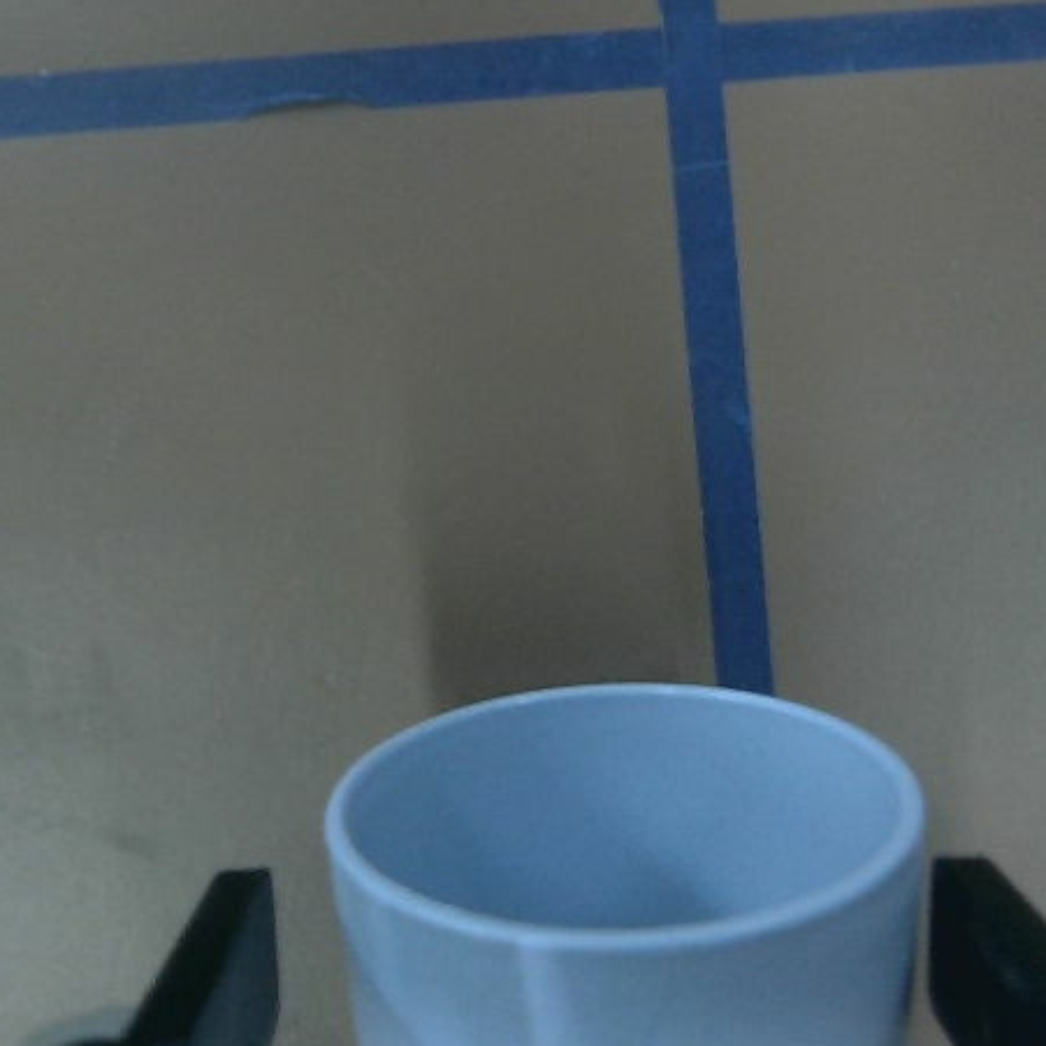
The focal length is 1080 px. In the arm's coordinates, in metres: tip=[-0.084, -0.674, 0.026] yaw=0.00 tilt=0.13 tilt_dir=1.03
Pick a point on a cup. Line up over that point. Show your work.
Cup: pixel (615, 866)
Where the gripper would land: (595, 887)
Gap right in the image ~ 0.005 m
Gap up in the image ~ -0.002 m
Image right, in the arm's axes = (cos(yaw), sin(yaw)) = (cos(0.00), sin(0.00)) = (1.000, 0.000)
Image up, in the arm's axes = (-sin(yaw), cos(yaw)) = (0.000, 1.000)
Move = gap right * image right + gap up * image up = 0.005 * (1.000, 0.000) + (-0.002) * (0.000, 1.000) = (0.005, -0.002) m
Target = tip + move = (-0.084, -0.674) + (0.005, -0.002) = (-0.079, -0.676) m
Length of the move = sqrt(0.005**2 + (-0.002)**2) = 0.005 m
Lined up already (within 0.02 m)? 0.005 < 0.02, so yes
